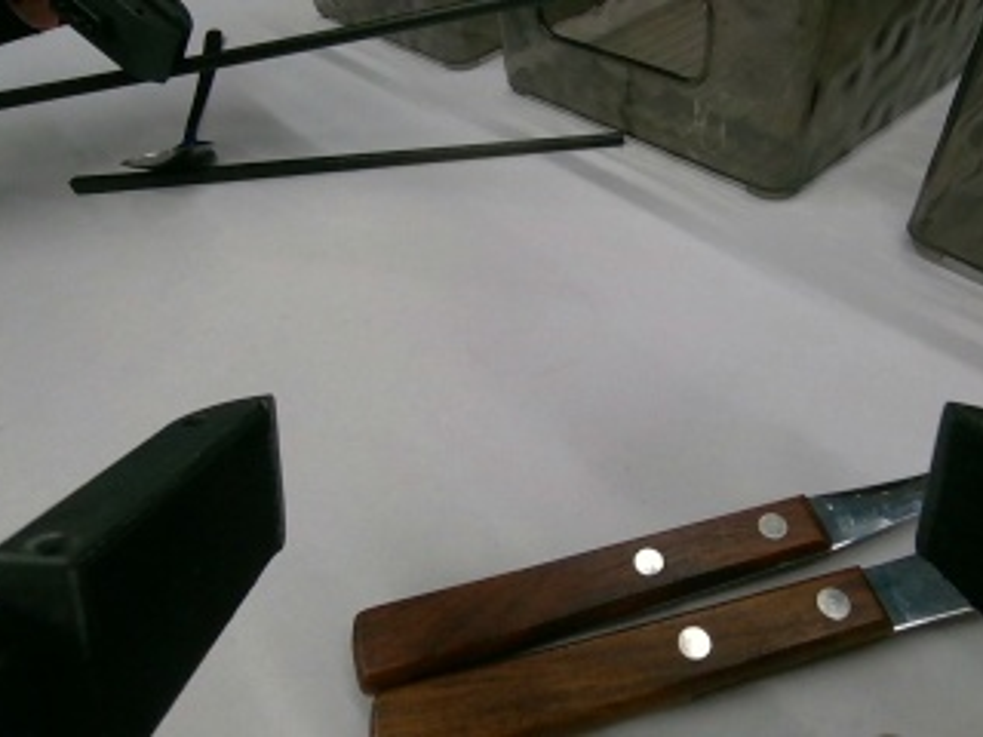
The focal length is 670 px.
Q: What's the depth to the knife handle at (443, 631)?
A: 12.8 centimeters
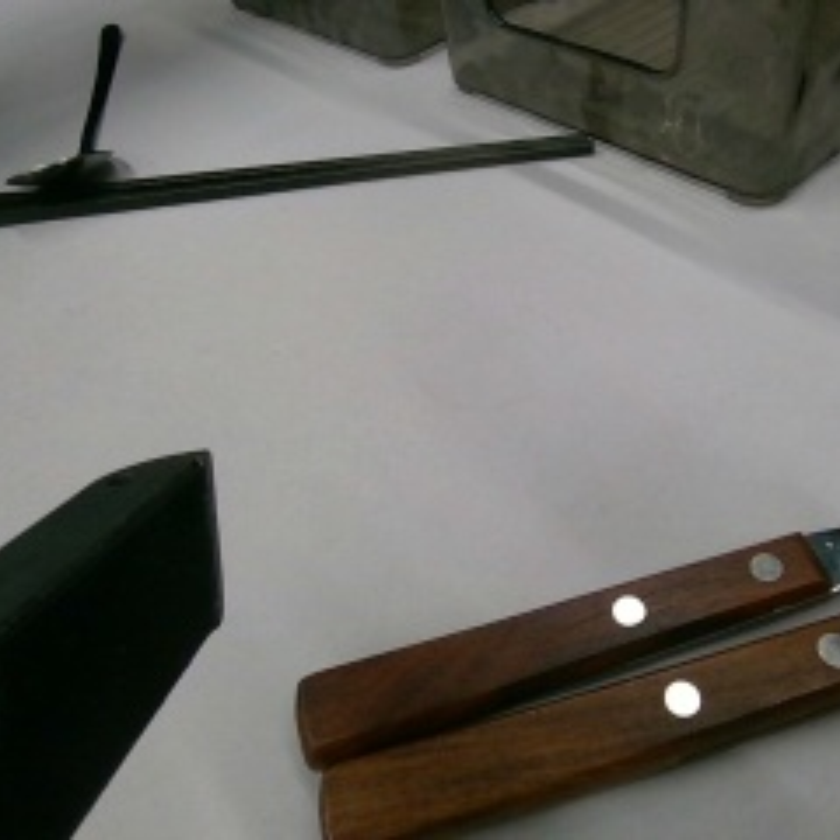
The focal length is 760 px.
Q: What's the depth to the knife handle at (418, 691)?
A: 12.9 centimeters
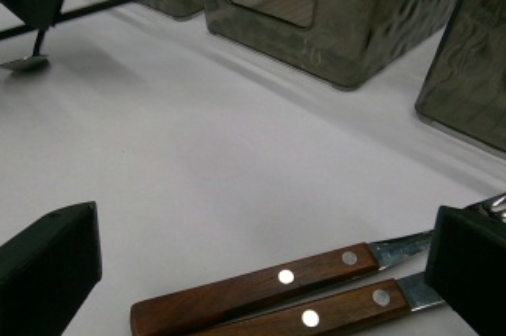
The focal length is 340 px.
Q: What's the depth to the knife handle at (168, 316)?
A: 12.4 centimeters
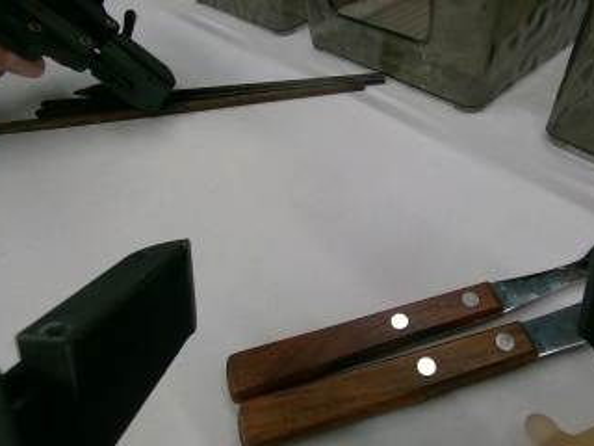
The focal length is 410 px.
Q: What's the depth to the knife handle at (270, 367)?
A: 13.1 centimeters
